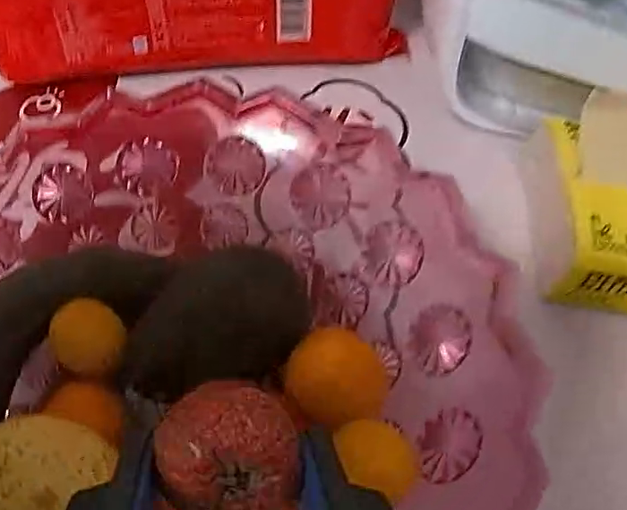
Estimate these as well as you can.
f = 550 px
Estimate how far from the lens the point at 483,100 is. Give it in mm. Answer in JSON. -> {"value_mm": 317}
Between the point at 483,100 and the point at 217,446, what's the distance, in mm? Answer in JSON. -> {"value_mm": 284}
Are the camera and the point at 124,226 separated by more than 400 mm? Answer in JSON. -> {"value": false}
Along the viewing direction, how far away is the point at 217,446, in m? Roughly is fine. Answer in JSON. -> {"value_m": 0.10}
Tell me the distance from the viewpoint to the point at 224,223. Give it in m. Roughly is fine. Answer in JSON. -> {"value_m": 0.25}
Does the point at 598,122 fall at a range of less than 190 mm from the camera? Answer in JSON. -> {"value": false}
